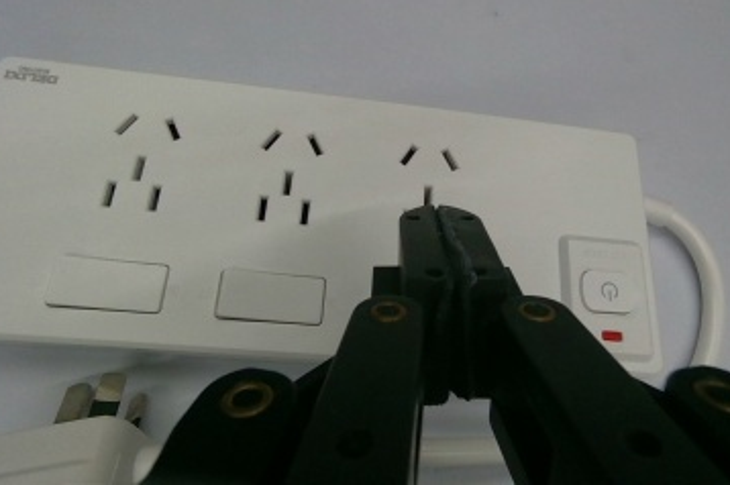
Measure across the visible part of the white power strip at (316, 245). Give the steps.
Physical size ≈ 8.4 cm
Endpoints: (310, 357), (326, 96)
Size in pixels = √((326 - 310)² + (357 - 96)²) = 261 px
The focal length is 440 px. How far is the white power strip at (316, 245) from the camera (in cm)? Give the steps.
Depth = focal length · physical size / size in pixels = 440 · 8.4 / 261 = 14.2 cm
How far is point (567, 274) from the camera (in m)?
0.139
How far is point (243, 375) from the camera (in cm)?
6.3
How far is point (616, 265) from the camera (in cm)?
14.1
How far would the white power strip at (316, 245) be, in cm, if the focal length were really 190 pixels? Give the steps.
Depth = focal length · physical size / size in pixels = 190 · 8.4 / 261 = 6.1 cm
